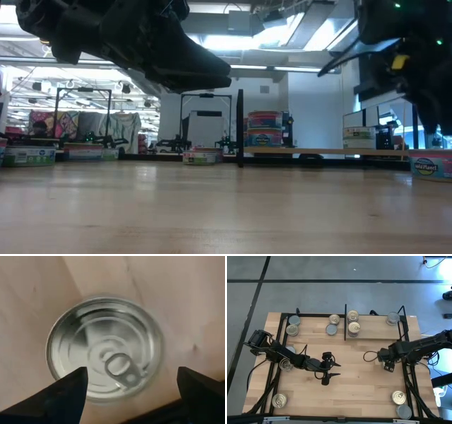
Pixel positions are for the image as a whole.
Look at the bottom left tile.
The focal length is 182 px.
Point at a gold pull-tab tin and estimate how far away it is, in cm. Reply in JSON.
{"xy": [104, 348], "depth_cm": 16.3}
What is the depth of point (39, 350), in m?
0.17
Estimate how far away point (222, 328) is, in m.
0.18
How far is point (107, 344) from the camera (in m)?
0.16
